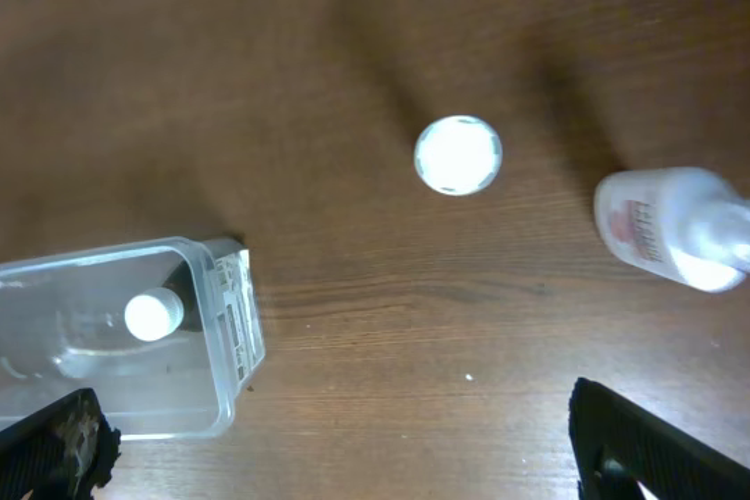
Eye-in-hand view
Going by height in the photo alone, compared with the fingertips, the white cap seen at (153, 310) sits higher.
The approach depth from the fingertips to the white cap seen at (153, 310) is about 16 cm.
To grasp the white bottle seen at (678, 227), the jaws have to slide right.
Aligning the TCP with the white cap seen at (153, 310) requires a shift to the left.
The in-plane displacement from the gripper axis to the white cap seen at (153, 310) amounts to 10 cm left and 8 cm down.
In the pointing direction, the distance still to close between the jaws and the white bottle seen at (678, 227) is 13 cm.
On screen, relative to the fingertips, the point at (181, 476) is lower.
